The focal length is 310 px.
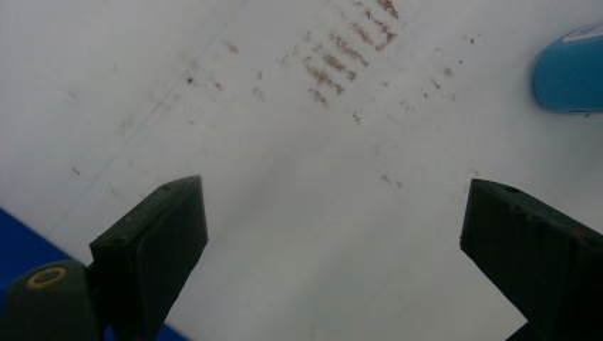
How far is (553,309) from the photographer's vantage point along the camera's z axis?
6.0 cm

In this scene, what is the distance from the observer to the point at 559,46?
0.575 ft

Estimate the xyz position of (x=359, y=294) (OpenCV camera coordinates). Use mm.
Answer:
(41, 88, 220)

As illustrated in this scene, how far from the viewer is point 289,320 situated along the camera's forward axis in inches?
8.74

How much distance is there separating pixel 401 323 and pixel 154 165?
20.6 centimetres

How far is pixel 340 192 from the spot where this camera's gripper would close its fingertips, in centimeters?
9.2

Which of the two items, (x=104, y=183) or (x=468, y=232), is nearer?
(x=468, y=232)

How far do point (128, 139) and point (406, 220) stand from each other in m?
0.188

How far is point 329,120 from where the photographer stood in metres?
0.194

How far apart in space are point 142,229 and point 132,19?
16.5 cm

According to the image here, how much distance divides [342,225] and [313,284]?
0.158 ft

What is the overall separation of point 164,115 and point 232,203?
6.9 centimetres

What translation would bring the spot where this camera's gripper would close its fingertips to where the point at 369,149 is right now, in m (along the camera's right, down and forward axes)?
(0.034, -0.021, 0.085)

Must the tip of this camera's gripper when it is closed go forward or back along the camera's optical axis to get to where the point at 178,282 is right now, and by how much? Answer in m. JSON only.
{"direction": "back", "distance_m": 0.035}

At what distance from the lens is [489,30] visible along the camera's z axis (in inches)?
7.33

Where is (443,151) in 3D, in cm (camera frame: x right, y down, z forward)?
(9.2, -1.3, 20.0)

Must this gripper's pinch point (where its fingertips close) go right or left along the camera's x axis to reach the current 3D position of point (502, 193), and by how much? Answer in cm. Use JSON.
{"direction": "right", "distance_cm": 4.1}

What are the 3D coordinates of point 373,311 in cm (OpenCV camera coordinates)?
(5.2, 10.2, 22.3)

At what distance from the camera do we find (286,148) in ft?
0.645

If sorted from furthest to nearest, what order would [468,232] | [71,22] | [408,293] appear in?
[408,293]
[71,22]
[468,232]

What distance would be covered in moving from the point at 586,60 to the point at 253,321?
0.251 meters

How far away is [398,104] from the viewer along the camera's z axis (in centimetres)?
19.3

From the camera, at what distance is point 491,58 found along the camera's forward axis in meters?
0.190

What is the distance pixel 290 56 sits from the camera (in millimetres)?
185

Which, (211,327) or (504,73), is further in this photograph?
(211,327)

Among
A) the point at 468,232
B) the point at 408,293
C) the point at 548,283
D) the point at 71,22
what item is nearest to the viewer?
the point at 548,283

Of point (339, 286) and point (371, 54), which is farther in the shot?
point (339, 286)
